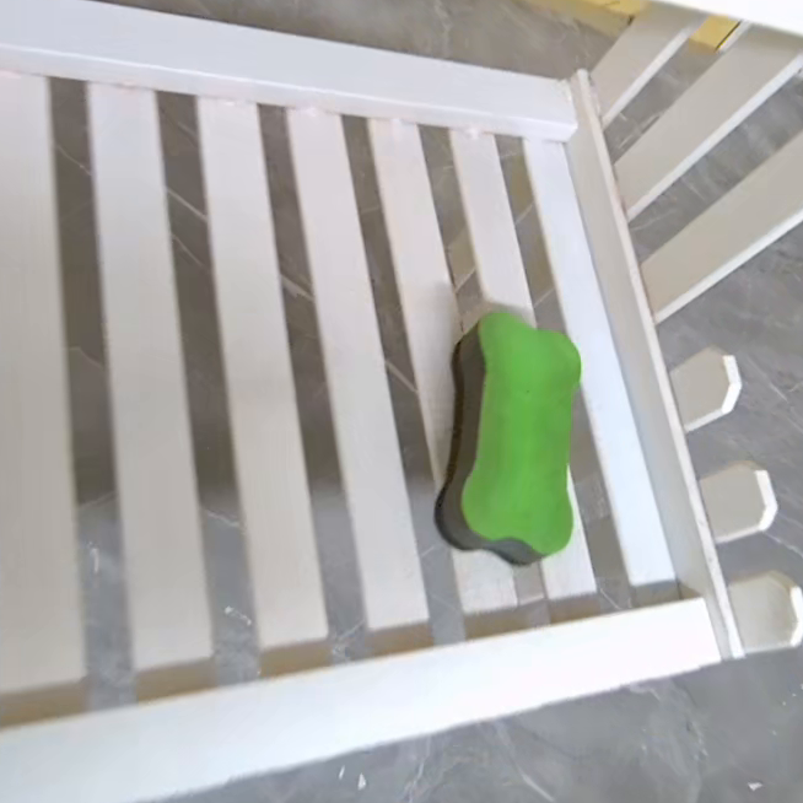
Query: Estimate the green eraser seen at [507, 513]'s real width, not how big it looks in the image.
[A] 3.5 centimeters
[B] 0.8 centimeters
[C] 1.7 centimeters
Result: [A]
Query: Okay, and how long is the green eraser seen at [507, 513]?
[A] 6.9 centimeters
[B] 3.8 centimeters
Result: [A]
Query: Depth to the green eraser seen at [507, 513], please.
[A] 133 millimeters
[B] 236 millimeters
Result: [B]
